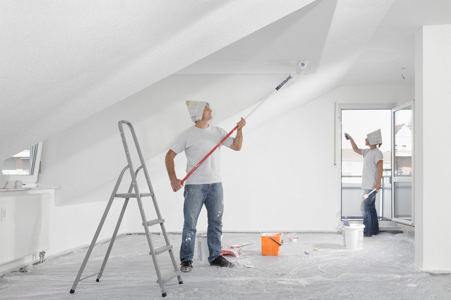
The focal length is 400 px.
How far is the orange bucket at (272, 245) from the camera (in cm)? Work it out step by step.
Opposite edges: (271, 233), (271, 255)
Real size ~ 22.1 cm
Apparent size = 255 - 233 = 22 px
Depth = focal length * real size / apparent size = 400 * 22.1 / 22 = 401.8 cm
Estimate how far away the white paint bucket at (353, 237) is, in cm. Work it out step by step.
Opposite edges: (353, 223), (353, 249)
Real size ~ 27.8 cm
Apparent size = 249 - 223 = 26 px
Depth = focal length * real size / apparent size = 400 * 27.8 / 26 = 427.7 cm
